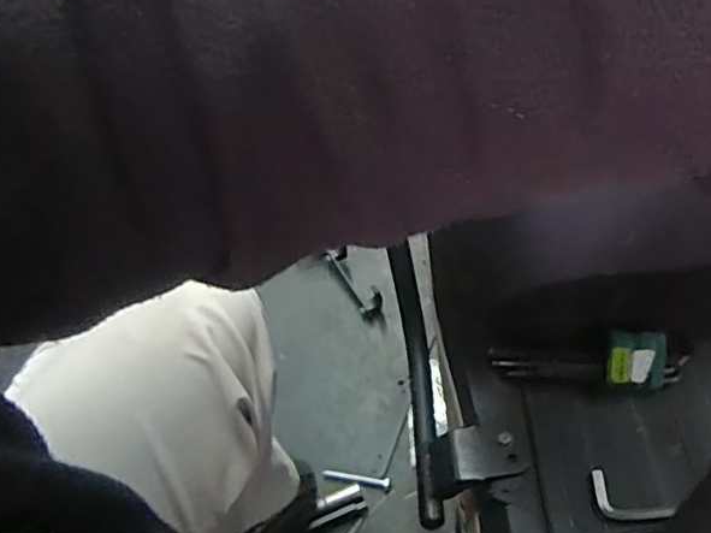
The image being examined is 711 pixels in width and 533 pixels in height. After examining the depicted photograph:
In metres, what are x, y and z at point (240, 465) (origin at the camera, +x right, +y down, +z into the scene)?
(-0.090, 0.158, 0.553)

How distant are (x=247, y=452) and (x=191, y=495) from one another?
0.050 meters

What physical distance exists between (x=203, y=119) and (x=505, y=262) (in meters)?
0.388

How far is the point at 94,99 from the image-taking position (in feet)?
0.674

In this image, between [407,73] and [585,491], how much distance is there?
44.1 centimetres

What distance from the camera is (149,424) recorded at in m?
0.514

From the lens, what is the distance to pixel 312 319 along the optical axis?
1.073m

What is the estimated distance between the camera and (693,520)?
28.9 cm

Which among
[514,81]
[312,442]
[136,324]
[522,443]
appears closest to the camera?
[514,81]

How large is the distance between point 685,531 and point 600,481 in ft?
0.818

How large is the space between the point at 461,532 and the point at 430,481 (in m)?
0.070

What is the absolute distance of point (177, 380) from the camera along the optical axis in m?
0.517

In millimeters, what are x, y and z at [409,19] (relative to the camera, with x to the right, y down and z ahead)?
(16, -69, 196)

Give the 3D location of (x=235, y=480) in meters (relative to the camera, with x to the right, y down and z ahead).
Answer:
(-0.094, 0.171, 0.554)

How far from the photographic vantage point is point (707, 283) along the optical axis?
1.799 feet

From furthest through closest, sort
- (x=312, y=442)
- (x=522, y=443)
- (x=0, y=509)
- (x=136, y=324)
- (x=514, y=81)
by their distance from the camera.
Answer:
(x=312, y=442) > (x=522, y=443) > (x=136, y=324) > (x=0, y=509) > (x=514, y=81)

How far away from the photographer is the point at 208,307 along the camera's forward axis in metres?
0.524

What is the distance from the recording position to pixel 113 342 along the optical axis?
50.8 centimetres

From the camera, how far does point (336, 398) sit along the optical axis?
989 millimetres

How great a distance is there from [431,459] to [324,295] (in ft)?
1.750

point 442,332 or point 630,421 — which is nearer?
point 630,421

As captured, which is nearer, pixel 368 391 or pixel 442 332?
pixel 442 332

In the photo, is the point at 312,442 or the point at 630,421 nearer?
the point at 630,421
